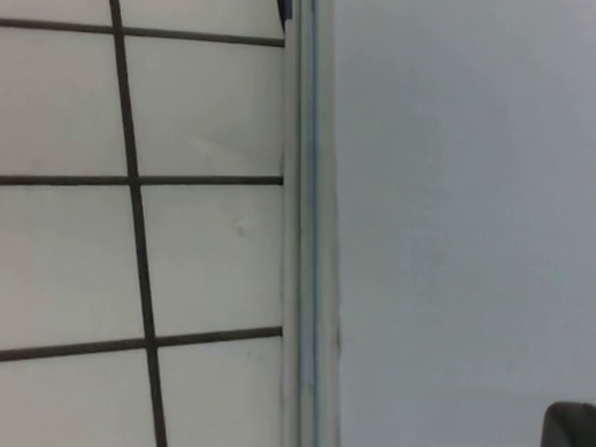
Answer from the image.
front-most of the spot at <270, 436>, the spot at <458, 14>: spot at <270, 436>
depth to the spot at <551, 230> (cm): 28.7
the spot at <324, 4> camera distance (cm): 28.0
